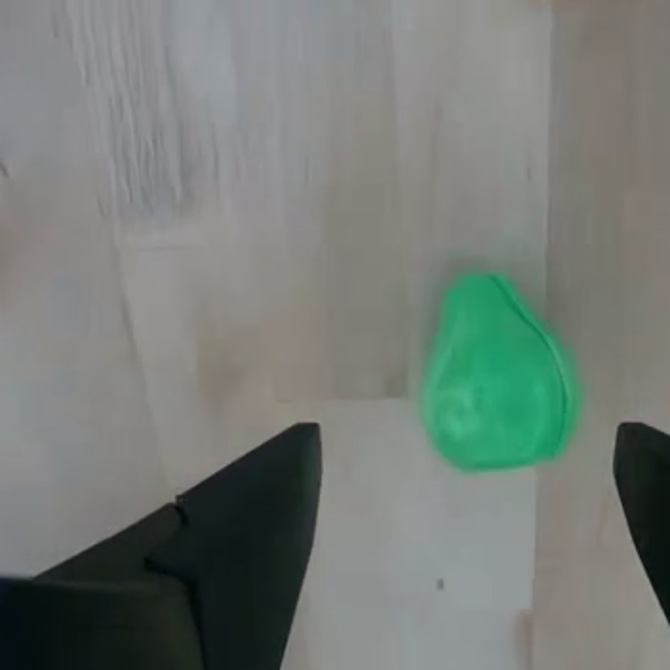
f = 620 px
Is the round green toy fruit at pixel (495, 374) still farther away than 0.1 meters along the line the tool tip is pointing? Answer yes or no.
No
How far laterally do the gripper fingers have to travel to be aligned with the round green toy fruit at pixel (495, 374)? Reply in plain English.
From here, 0.011 meters right.
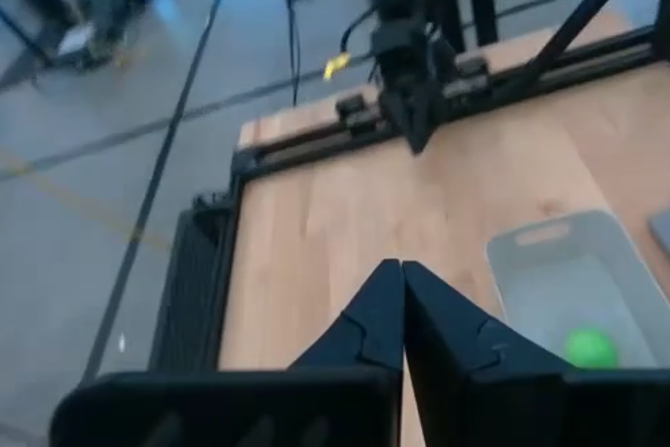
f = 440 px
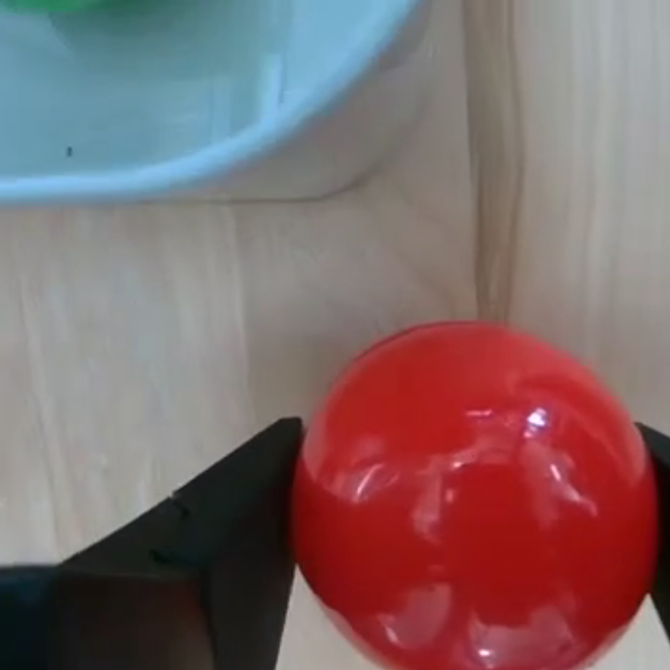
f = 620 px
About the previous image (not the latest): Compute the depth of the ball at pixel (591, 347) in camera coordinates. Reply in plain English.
0.407 meters from the camera.
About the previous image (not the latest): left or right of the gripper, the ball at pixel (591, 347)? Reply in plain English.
Confirmed: right.
